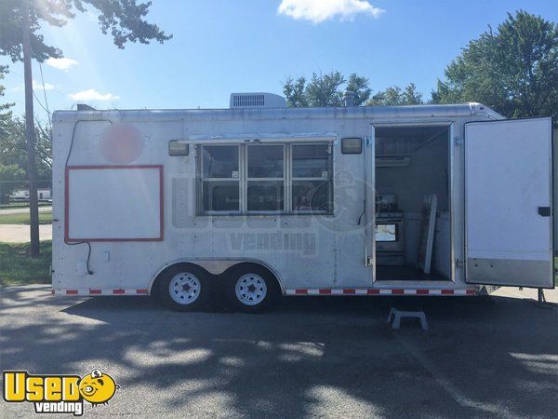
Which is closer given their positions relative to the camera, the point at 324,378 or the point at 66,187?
the point at 324,378

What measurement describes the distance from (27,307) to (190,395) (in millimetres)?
4321

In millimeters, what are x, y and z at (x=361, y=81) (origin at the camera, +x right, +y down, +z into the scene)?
(8202, -12744, 46125)

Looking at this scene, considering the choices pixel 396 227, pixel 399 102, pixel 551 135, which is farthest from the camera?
pixel 399 102

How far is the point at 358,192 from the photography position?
20.5 ft

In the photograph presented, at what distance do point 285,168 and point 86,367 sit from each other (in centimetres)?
342

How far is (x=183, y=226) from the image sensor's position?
21.0ft

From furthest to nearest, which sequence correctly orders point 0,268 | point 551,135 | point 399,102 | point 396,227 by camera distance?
point 399,102
point 0,268
point 396,227
point 551,135

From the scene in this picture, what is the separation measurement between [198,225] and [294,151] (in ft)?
5.49

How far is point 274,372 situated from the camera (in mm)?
4426

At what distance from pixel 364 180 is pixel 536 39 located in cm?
2475

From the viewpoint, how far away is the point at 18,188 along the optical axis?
54.1 meters

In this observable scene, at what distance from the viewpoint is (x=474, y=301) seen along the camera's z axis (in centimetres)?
741

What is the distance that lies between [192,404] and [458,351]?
295cm

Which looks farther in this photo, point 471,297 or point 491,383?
point 471,297

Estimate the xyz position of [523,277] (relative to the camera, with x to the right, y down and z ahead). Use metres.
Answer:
(3.07, 0.85, 5.82)

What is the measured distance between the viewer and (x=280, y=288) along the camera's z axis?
6.39 metres

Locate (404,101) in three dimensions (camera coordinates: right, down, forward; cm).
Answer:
(1116, -958, 4128)

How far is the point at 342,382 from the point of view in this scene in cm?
423

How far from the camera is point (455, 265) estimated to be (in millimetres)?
6117

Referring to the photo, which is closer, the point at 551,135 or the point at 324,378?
the point at 324,378

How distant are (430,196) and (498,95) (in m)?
20.7

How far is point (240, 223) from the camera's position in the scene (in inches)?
251
